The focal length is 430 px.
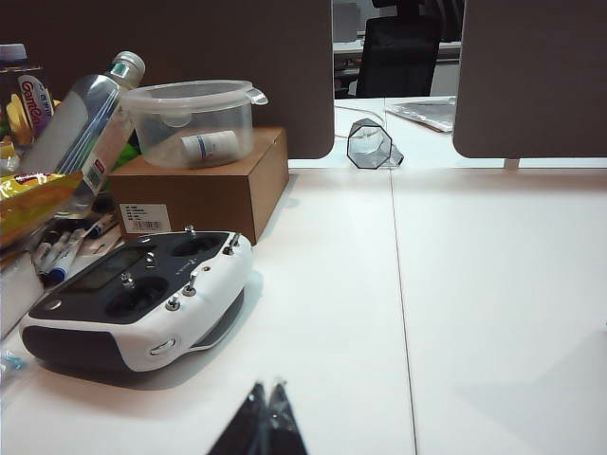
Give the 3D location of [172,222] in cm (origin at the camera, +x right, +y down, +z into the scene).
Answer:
(-17.1, -0.8, 52.9)

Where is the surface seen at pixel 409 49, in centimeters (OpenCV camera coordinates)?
(50.7, -93.0, 224.7)

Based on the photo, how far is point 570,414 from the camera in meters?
0.290

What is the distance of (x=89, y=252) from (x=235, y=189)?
20.0 cm

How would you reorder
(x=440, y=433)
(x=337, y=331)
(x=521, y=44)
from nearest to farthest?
1. (x=440, y=433)
2. (x=337, y=331)
3. (x=521, y=44)

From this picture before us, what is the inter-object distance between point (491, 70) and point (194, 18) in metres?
0.456

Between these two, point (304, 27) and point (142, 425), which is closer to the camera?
point (142, 425)

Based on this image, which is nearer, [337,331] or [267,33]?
[337,331]

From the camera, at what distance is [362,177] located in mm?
728

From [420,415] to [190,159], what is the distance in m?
0.373

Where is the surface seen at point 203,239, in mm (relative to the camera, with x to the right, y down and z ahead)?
(-107, 11, 425)

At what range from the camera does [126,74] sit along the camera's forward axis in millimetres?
562

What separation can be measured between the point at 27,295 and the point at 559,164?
79.2cm

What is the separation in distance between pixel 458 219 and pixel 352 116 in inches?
26.24

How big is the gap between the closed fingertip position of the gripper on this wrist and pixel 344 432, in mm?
216

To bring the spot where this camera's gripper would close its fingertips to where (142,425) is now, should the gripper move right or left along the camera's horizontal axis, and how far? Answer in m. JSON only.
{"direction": "left", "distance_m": 0.107}

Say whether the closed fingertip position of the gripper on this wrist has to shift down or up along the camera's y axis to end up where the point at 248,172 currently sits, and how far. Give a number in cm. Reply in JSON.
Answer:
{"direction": "up", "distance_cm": 10.2}

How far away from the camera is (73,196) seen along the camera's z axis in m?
0.488

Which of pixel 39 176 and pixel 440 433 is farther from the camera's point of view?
pixel 39 176

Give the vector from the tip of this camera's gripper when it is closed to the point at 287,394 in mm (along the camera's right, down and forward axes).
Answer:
(-8, 84, 221)

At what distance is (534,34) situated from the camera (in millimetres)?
630

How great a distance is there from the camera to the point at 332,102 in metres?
0.703

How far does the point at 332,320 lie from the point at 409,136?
2.154ft

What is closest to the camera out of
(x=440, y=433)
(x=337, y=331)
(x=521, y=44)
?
(x=440, y=433)

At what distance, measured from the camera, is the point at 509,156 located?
0.720 m

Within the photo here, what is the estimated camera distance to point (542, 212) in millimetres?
576

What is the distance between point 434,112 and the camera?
1.084 m
